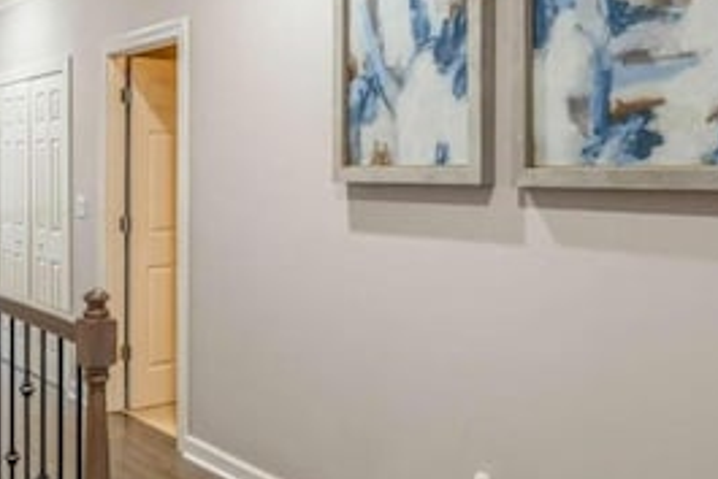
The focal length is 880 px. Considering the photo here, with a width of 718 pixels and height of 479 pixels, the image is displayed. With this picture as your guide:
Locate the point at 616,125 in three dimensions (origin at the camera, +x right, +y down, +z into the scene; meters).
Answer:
(0.65, -0.30, 2.43)

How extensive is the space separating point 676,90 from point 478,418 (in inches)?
45.1

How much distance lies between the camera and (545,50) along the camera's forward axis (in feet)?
8.42

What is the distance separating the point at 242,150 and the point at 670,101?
6.12ft

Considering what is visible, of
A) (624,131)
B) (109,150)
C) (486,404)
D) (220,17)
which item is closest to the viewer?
(624,131)

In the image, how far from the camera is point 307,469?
347cm

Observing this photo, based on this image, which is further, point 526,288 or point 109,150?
point 109,150

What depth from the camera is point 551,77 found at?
2.56 metres

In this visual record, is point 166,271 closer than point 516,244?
No

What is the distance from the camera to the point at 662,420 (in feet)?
8.07

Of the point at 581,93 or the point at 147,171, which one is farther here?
the point at 147,171

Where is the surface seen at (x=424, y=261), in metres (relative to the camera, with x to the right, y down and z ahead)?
(0.19, 0.06, 2.99)

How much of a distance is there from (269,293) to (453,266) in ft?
3.21

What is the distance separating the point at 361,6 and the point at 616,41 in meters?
0.97

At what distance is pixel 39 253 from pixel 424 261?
321cm

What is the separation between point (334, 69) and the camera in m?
3.18

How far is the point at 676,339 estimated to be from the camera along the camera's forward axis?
242 cm

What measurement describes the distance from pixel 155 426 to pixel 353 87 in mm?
2361

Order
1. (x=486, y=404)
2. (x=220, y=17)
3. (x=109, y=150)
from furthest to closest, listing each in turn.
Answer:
(x=109, y=150), (x=220, y=17), (x=486, y=404)

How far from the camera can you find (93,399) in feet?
6.54

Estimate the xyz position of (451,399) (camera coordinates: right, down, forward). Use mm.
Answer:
(267, 493, 2941)

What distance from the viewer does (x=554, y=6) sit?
2534mm

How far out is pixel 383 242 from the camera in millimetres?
3119
